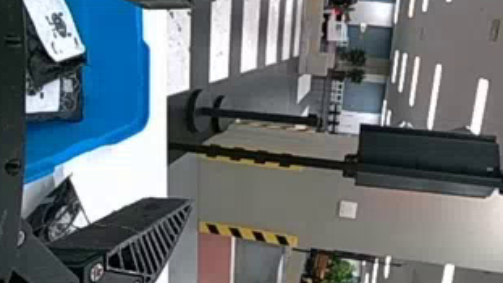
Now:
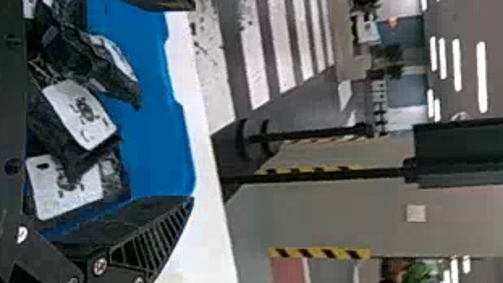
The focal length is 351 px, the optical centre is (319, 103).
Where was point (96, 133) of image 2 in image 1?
[65, 48]
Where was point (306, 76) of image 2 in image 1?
[268, 62]
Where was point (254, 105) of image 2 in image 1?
[212, 79]
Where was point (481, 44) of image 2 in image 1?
[438, 66]
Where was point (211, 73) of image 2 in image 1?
[173, 36]
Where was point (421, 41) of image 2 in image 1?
[386, 52]
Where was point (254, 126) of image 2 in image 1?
[208, 99]
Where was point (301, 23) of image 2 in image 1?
[274, 8]
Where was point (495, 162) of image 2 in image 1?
[427, 171]
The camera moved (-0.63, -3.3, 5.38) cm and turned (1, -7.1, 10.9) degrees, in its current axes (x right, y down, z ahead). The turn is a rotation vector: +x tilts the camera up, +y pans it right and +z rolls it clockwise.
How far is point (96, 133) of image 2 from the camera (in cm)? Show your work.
Match in image 1: (65, 48)
Lens distortion: small
Without the rotation = (65, 48) rotated by (-1, 7.1, -10.9) degrees = (122, 99)
Shift in y = 99 − 133 = -34 px
Pixels from centre = 99 − 103 = -4 px
Depth = (focal length × move down − pixels from centre × move ahead) ÷ shift = (351 × (-3.3) − (-4) × 5.38) ÷ (-34) = (-1158.3 − (-21.52)) ÷ (-34) = -1136.78 ÷ (-34) = 33.4 cm
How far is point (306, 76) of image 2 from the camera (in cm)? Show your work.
Match in image 1: (268, 62)
Lens distortion: small
Without the rotation = (268, 62) rotated by (-1, 7.1, -10.9) degrees = (305, 75)
Shift in x = 305 − 306 = -1 px, too small to triangulate
Depth ≈ 448.5 cm
